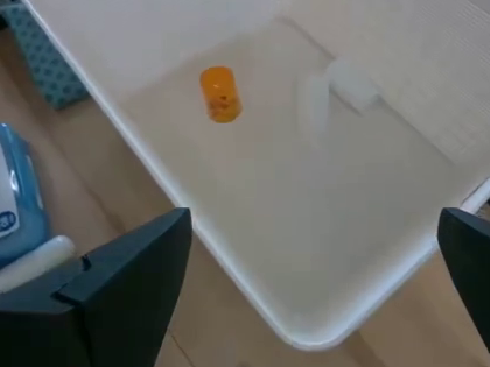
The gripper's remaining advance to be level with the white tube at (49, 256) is 23.5 cm.
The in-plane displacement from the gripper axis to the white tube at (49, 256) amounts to 26.2 cm to the left and 16.9 cm down.
